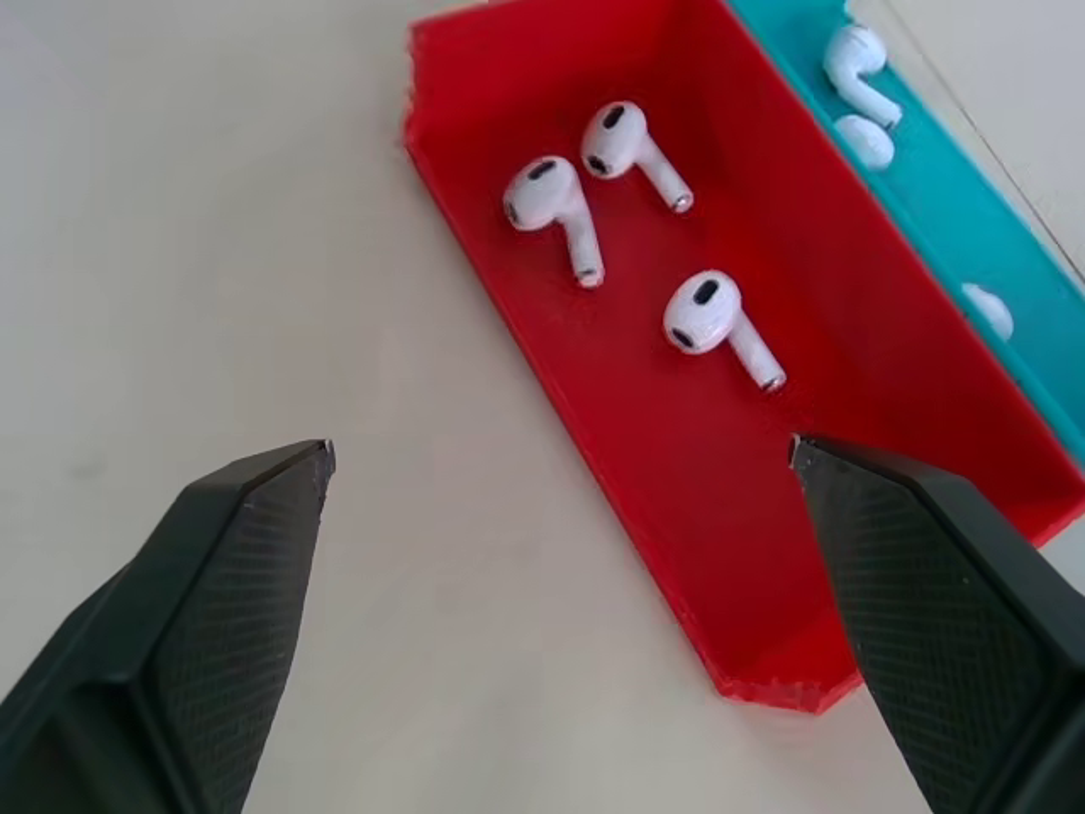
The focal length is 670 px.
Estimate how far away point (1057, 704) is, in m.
0.05
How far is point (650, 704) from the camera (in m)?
0.17
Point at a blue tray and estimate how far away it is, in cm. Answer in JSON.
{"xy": [943, 195], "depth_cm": 26.3}
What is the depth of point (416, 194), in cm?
22.2
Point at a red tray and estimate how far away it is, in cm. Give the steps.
Pixel: (646, 423)
Edge pixels: (560, 412), (861, 184)
Size in pixels = sqrt((861 - 560)**2 + (412 - 184)**2) = 378 px
Real size ~ 11.4 cm
Distance = focal length * real size / size in pixels = 670 * 11.4 / 378 = 20.2 cm
